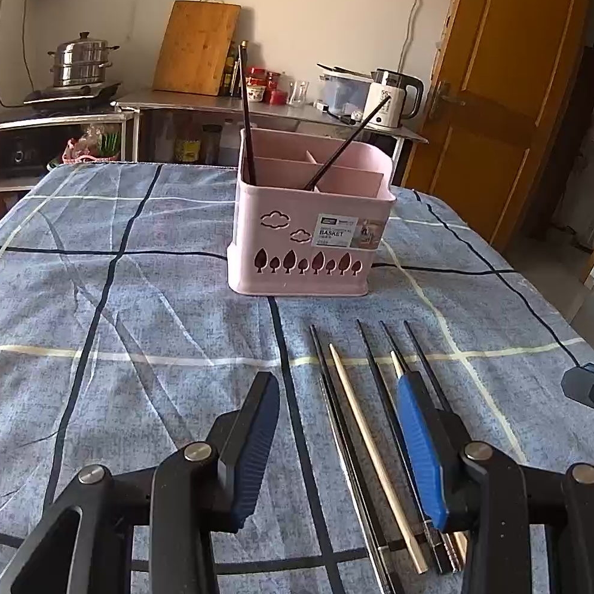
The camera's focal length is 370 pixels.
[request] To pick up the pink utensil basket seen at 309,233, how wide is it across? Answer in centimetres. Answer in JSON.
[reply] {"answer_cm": 14.2}
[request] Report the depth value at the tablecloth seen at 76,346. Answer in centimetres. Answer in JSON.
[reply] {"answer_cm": 23.3}
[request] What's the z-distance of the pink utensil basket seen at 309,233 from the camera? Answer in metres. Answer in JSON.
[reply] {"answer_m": 0.333}
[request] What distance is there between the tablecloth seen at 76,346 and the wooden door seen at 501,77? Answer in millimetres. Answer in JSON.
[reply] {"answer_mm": 1777}
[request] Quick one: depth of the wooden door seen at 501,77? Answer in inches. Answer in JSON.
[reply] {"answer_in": 53.7}
